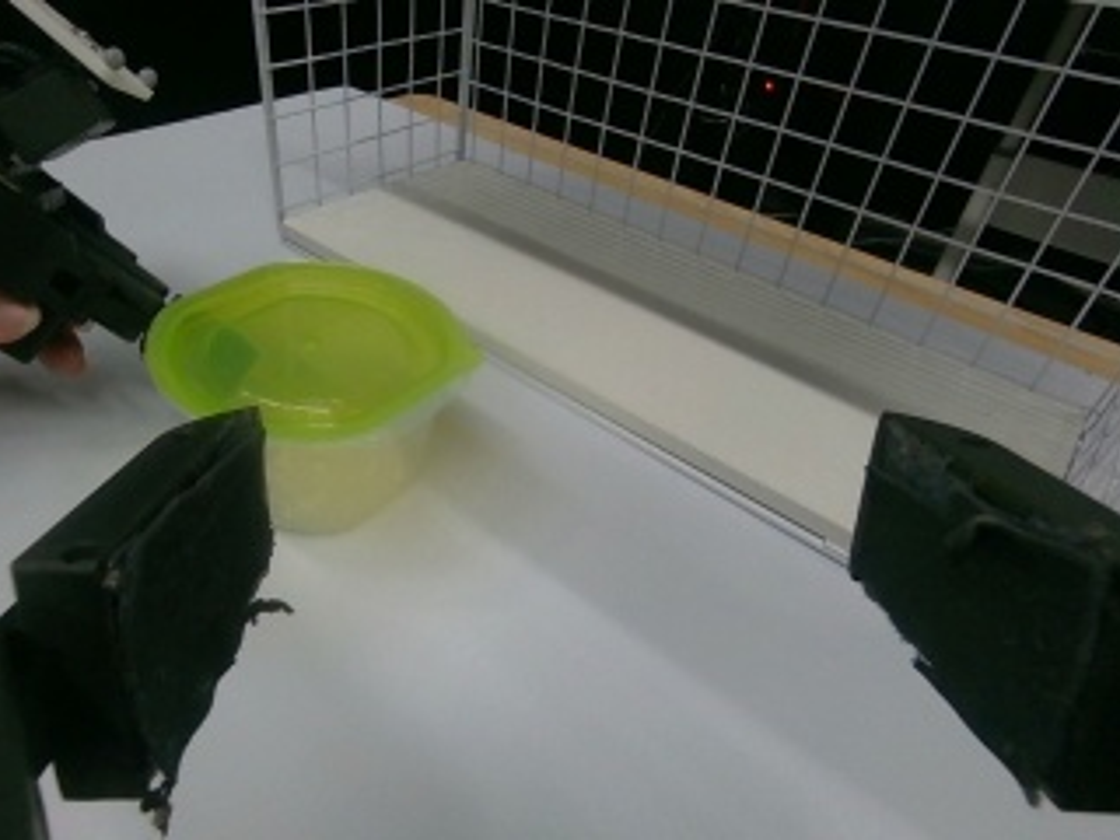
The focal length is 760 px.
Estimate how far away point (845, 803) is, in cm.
21.0
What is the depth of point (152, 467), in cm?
8.0
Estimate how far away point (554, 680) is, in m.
0.234
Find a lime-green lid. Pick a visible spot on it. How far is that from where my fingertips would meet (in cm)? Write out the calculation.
Where the fingertips would meet: pixel (545, 463), depth: about 11.2 cm
Lime-green lid: pixel (323, 341), depth: about 29.8 cm
Forward = object depth - fingertip depth = 29.8 - 11.2 = 18.6 cm
Right of the fingertips: about -7.2 cm
Down from the fingertips: about -3.7 cm
Straight-line distance = sqrt(forward^2 + right^2 + down^2) = sqrt(18.6^2 + (-7.2)^2 + (-3.7)^2) = 20.3 cm
